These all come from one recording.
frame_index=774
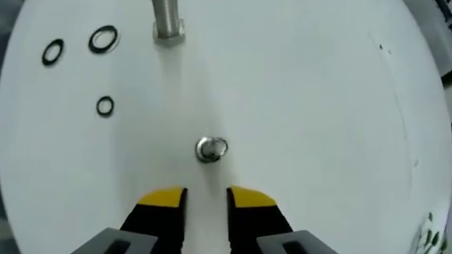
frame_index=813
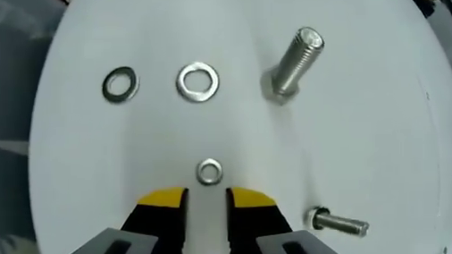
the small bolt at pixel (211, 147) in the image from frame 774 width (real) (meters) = 0.025
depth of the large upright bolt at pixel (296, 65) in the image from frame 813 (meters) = 0.104
